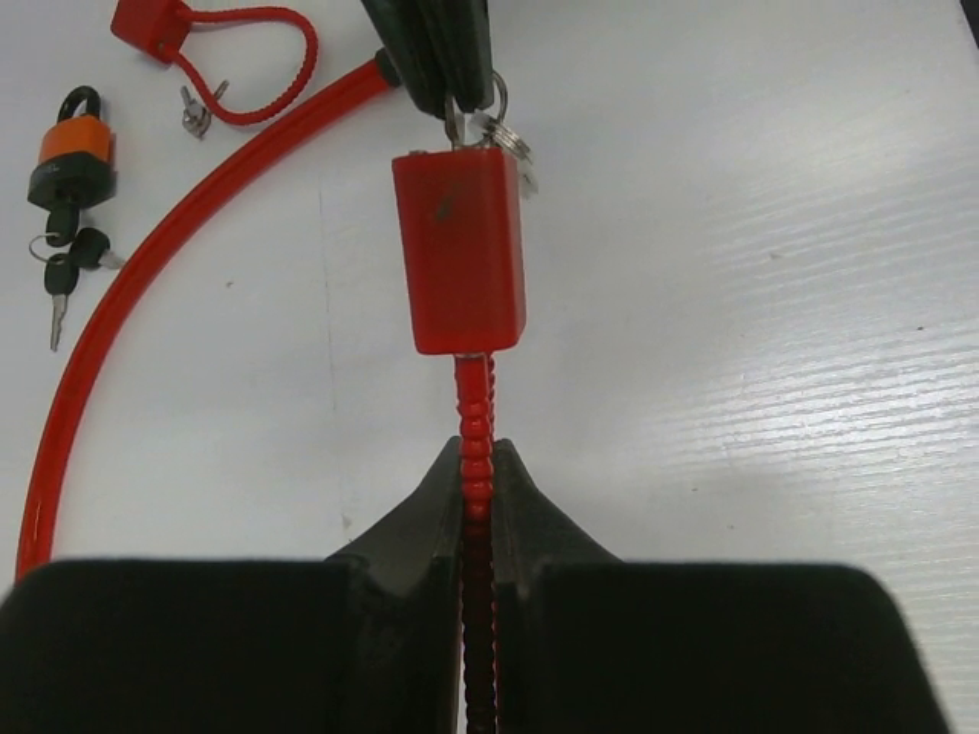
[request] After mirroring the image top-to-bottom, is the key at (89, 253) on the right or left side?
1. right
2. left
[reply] 2
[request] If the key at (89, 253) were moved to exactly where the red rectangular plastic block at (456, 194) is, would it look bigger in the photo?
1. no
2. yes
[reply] 2
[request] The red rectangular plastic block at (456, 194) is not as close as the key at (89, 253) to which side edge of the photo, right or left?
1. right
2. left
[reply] 2
